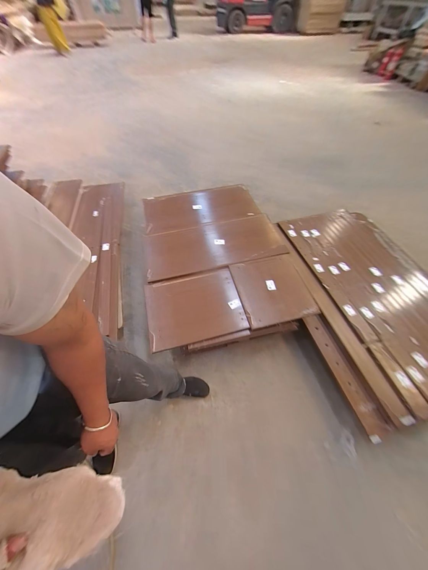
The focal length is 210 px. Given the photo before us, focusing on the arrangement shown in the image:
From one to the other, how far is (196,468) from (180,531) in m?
0.199

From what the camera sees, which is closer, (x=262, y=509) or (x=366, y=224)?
(x=262, y=509)

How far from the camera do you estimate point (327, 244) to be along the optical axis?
1444 mm

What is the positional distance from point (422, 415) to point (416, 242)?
52.84 inches

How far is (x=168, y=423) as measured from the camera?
1.037 metres

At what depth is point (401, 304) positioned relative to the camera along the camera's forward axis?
1162 mm

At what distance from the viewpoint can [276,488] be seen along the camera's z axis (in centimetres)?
87.3

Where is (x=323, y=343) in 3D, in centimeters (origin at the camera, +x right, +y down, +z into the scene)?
(56.9, 30.4, 111.8)

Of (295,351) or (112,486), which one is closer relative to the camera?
(112,486)

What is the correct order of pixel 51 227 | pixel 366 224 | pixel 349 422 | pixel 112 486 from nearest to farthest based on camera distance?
pixel 51 227
pixel 112 486
pixel 349 422
pixel 366 224

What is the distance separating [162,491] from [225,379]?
517 mm

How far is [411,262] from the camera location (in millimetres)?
1405

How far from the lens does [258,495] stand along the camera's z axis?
865mm

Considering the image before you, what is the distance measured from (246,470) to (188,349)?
1.852 feet

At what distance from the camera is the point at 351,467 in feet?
2.982

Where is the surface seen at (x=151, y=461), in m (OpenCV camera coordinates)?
(-0.279, 0.786, 0.956)

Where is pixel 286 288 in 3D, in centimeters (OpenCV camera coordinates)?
(38.6, 1.9, 114.9)

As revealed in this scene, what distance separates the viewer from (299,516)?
0.813 metres

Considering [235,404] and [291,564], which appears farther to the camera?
[235,404]

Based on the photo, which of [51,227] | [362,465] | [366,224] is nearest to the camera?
[51,227]

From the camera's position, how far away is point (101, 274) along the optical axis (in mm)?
1352

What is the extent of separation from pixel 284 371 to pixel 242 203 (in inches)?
43.83

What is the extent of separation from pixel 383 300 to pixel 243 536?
4.152 feet
